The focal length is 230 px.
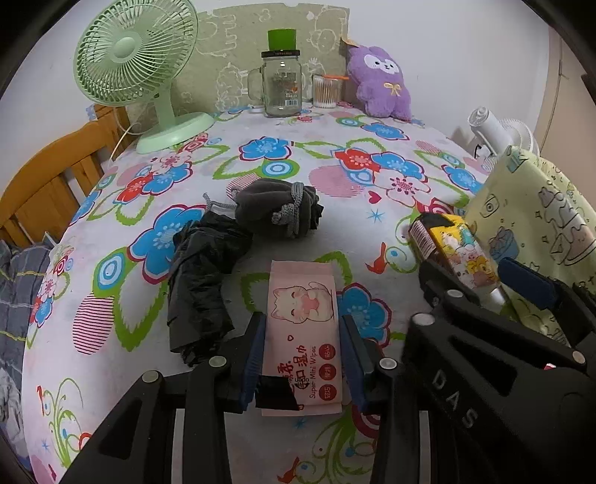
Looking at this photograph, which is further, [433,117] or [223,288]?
[433,117]

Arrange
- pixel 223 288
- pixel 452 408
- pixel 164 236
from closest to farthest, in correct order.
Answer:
pixel 452 408 < pixel 223 288 < pixel 164 236

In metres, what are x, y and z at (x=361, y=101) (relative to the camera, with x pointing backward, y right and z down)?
(-0.397, 0.132, -0.344)

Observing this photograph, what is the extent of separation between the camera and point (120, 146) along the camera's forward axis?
0.374 m

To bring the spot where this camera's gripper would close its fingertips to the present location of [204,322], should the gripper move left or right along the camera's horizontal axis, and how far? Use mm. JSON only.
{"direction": "left", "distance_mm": 48}

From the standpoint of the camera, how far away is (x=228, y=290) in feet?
0.476

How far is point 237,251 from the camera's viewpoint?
0.144m

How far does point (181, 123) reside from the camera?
13.53 inches

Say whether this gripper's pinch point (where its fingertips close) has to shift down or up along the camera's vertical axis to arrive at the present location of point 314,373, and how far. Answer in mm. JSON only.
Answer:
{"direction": "down", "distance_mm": 20}

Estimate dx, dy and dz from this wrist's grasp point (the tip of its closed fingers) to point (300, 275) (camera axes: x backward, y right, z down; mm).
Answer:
(-7, 0, -25)

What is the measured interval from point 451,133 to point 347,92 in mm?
448

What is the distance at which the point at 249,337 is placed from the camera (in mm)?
94

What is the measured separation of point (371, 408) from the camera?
6.1cm

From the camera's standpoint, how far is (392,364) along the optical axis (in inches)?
2.82

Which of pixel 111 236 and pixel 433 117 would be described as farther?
pixel 433 117

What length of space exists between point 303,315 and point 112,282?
0.165 metres

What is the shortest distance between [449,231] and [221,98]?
21.37 inches

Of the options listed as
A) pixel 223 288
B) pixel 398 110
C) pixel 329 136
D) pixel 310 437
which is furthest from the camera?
pixel 398 110

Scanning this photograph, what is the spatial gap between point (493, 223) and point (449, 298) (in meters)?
0.121

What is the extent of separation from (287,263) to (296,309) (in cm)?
3.4

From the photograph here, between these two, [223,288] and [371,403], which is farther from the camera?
[223,288]

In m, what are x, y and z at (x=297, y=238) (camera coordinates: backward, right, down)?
(-0.173, -0.002, -0.016)

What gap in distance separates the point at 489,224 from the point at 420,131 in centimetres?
32.9

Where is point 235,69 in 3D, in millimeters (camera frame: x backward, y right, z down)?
(-370, -147, -433)

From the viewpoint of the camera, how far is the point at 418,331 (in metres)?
0.064

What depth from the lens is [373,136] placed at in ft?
1.022

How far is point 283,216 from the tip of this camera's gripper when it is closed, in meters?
0.064
